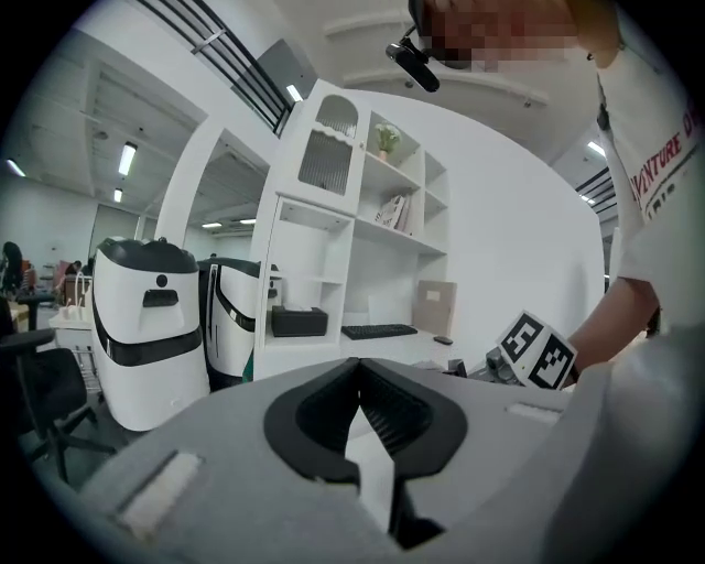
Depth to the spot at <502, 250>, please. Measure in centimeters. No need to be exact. 73 cm.
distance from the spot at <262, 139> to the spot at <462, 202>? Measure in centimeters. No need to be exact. 227 cm.
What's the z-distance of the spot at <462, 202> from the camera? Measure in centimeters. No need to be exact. 91 cm.
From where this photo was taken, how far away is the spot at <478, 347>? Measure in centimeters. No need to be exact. 74 cm.
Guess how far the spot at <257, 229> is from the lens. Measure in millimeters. 1690 mm.
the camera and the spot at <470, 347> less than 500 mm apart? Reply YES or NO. NO.
